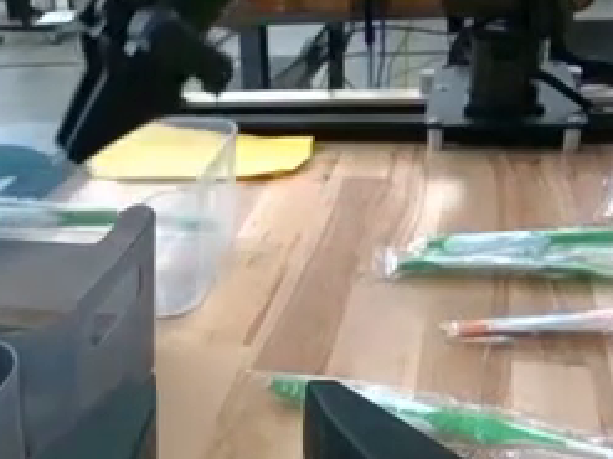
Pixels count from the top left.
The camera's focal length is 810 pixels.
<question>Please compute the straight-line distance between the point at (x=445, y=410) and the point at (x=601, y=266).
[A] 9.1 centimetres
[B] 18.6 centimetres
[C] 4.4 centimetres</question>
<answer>B</answer>
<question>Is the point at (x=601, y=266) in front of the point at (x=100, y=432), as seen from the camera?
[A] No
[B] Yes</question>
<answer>A</answer>
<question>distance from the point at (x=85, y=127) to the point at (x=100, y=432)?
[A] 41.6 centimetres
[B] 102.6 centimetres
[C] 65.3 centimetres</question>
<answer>A</answer>
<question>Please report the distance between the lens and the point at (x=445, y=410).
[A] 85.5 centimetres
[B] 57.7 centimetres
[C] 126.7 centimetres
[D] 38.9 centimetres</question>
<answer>D</answer>
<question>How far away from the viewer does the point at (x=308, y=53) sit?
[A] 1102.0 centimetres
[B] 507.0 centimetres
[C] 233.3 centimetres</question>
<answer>C</answer>
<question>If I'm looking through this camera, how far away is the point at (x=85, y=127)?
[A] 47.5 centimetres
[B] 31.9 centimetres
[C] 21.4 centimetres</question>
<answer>A</answer>
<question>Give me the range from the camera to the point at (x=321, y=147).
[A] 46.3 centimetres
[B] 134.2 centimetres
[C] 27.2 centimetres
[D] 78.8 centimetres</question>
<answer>D</answer>
